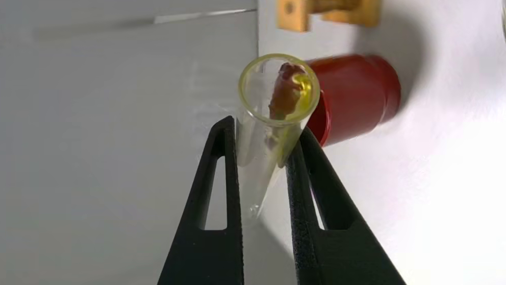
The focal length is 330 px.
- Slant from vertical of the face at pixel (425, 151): 90 degrees
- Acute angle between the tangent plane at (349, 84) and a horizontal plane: 85 degrees
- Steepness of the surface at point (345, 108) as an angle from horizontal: 85 degrees
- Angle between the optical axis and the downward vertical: 64 degrees
